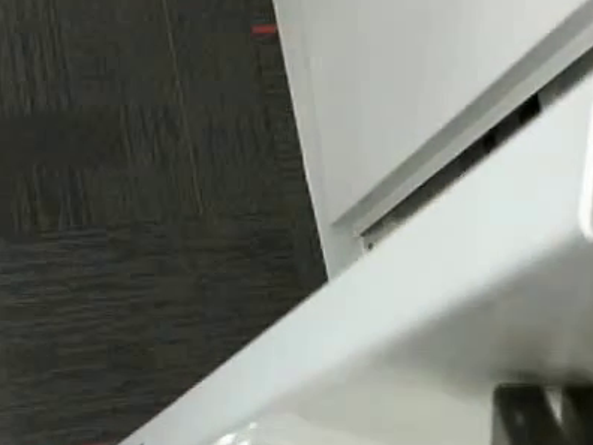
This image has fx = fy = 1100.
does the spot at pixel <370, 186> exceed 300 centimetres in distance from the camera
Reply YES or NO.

NO

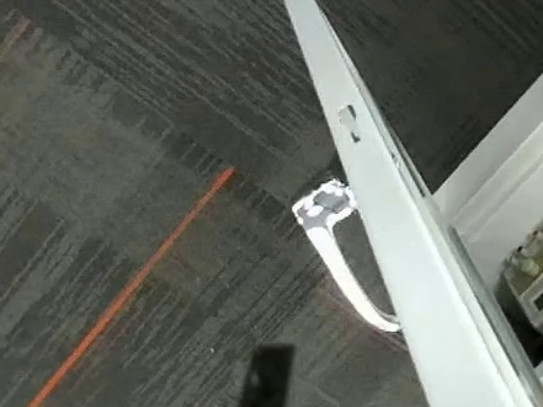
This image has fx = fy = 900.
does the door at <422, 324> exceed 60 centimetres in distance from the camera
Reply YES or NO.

NO

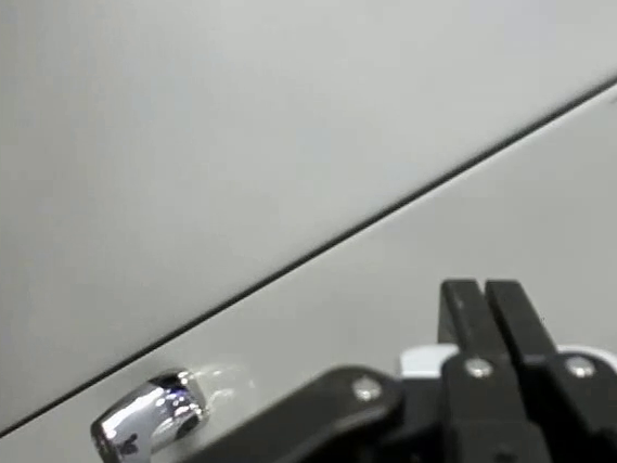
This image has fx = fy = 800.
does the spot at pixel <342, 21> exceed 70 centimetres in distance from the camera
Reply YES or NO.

NO

